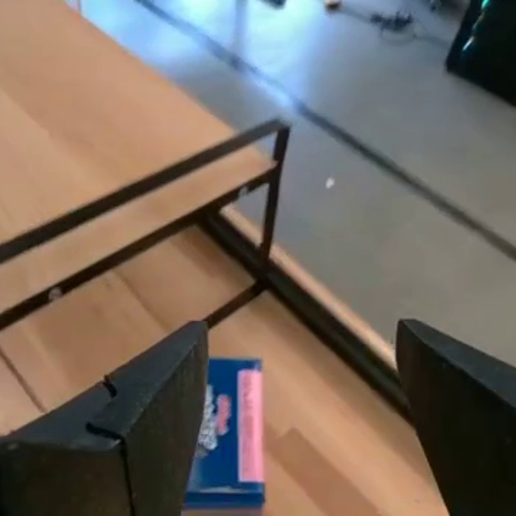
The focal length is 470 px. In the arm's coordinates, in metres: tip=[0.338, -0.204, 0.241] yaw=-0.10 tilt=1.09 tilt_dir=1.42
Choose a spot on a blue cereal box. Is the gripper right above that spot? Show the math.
Blue cereal box: pixel (228, 466)
Going straight down, the gripper lands at: (263, 495)
Error right in the image: about -0.015 m
Error up in the image: about 0.011 m
Image right, in the arm's axes = (cos(yaw), sin(yaw)) = (cos(-0.10), sin(-0.10)) = (0.995, -0.100)
Image up, in the arm's axes = (-sin(yaw), cos(yaw)) = (0.100, 0.995)
Move = error right * image right + error up * image up = -0.015 * (0.995, -0.100) + 0.011 * (0.100, 0.995) = (-0.014, 0.012) m
New position = tip + move = (0.338, -0.204) + (-0.014, 0.012) = (0.324, -0.192) m
Length of the move = sqrt((-0.014)^2 + 0.012^2) = 0.018 m
Lined up (within 0.02 m)? 0.018 < 0.02, so yes
